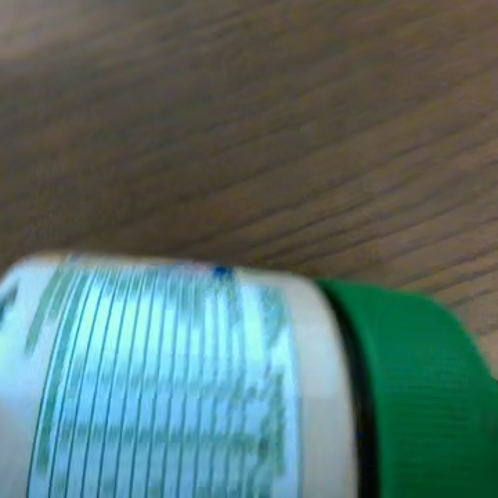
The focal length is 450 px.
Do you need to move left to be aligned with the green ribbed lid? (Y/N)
N
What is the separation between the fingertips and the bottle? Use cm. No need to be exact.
approx. 3 cm
